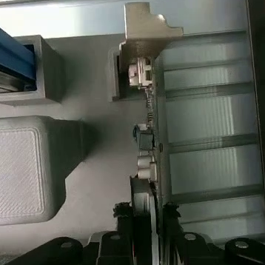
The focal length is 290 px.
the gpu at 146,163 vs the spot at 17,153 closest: The spot at 17,153.
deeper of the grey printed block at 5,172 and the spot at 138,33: The spot at 138,33.
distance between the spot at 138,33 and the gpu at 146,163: 2.9 inches.
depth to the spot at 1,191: 2.9 inches.
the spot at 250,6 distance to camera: 8.1 inches.
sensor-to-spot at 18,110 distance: 8.3 inches.
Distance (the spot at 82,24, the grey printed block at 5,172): 6.7 inches.
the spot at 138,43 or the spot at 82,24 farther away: The spot at 82,24.
